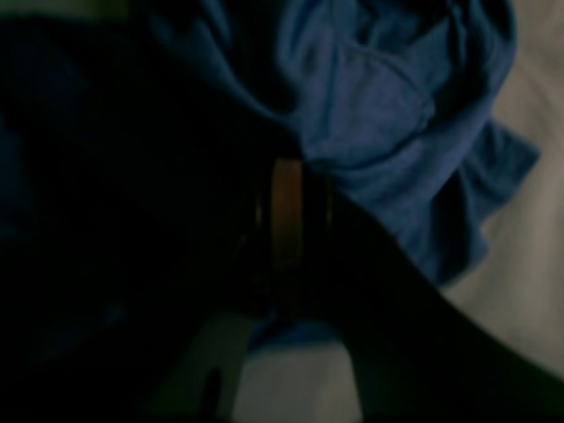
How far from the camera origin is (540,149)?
0.833 feet

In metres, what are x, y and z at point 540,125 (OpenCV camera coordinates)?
(0.186, -0.062, 0.262)

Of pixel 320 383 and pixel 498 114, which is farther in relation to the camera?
pixel 498 114

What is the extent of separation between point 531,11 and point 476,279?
0.251 m

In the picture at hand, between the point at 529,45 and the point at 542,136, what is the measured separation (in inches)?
3.48

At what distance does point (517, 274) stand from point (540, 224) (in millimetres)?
39

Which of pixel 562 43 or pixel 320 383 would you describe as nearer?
pixel 320 383

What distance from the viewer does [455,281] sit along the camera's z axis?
21.6cm

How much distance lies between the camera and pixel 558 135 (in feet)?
0.848

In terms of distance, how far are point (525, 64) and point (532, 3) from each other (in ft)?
0.247

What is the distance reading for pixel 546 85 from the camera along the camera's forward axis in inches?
10.88

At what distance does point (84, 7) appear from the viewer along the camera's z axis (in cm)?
27.9

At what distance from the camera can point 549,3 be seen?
0.314 metres

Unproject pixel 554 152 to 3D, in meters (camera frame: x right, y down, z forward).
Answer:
(0.190, -0.041, 0.253)

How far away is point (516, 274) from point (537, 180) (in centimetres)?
7.1

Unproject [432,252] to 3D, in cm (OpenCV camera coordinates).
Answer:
(9.0, 2.4, 22.2)

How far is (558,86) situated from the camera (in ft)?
0.904

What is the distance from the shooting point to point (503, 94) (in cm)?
27.4

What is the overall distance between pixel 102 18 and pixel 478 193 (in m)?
0.288

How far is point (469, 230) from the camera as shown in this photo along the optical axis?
222 millimetres
